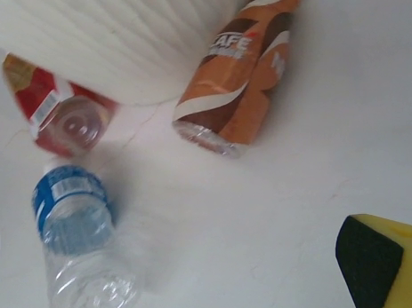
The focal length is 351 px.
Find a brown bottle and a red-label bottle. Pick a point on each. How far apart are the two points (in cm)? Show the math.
Brown bottle: at (244, 69), depth ≈ 23.5 cm
Red-label bottle: at (57, 109), depth ≈ 31.2 cm
Offset in the image plane ≈ 15.1 cm
Depth offset = 31.2 - 23.5 = 7.7 cm
Total distance = √(offset in the image plane² + depth offset²) = √(15.1² + 7.7²) = 16.9 cm
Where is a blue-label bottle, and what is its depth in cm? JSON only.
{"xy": [79, 233], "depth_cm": 26.7}
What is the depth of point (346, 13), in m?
0.26
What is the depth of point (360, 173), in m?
0.22
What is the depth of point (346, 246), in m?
0.09
